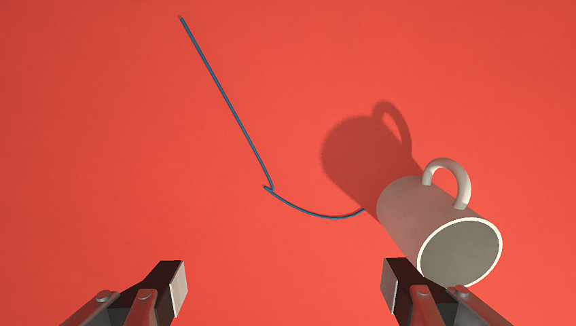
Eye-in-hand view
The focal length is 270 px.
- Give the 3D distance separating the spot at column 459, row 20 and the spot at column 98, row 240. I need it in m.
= 0.449
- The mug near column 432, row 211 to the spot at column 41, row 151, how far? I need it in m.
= 0.385
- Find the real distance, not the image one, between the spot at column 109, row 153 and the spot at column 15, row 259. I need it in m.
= 0.179
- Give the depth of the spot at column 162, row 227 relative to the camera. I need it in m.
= 0.317
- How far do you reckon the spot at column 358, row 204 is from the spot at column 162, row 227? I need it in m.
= 0.230
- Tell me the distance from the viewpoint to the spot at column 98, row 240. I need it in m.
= 0.316
